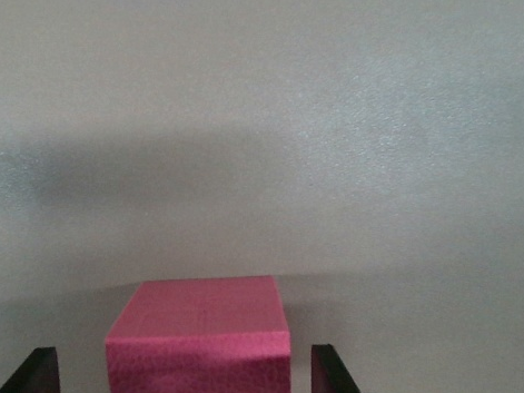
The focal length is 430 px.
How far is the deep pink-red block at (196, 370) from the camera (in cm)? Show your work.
Real size: about 5.8 cm
Opposite edges: (108, 373), (289, 368)
Size in the image = sqrt((289 - 108)^2 + (373 - 368)^2) = 181 px
Distance from the camera = focal length * real size / size in the image = 430 * 5.8 / 181 = 13.8 cm
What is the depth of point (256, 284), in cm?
18.5
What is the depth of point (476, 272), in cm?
19.1
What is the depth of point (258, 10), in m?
0.184
